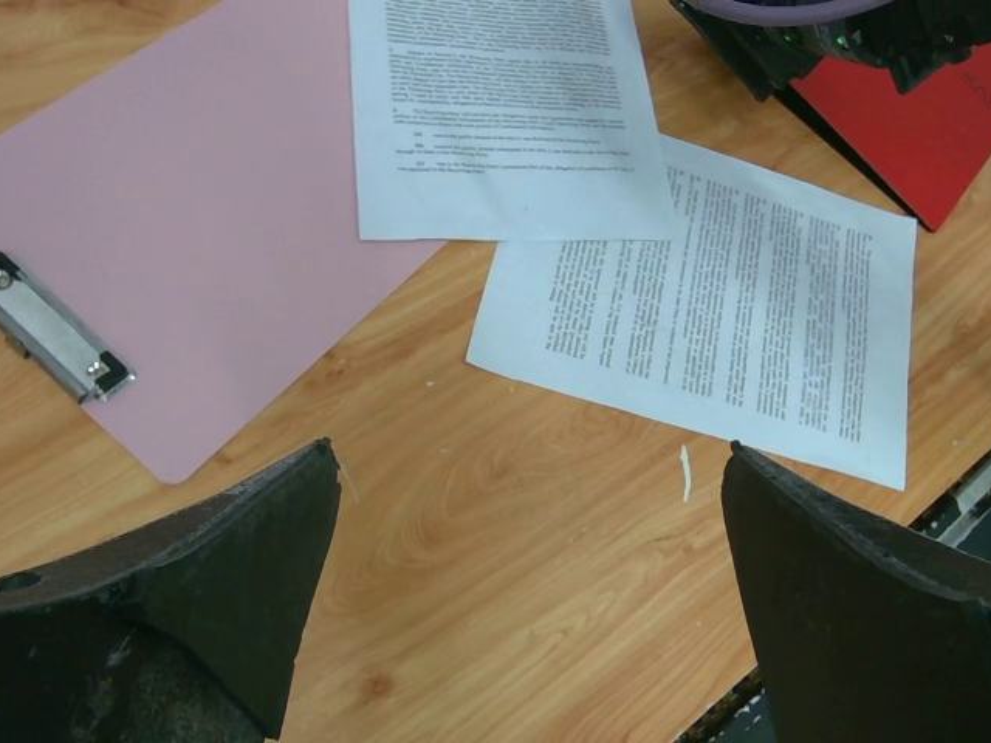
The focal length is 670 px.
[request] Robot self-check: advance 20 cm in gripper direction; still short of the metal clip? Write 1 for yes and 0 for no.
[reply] 0
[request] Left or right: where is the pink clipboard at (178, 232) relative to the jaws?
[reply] Hmm, left.
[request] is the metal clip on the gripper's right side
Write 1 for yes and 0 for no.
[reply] 0
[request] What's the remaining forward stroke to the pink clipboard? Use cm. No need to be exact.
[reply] 22 cm more.
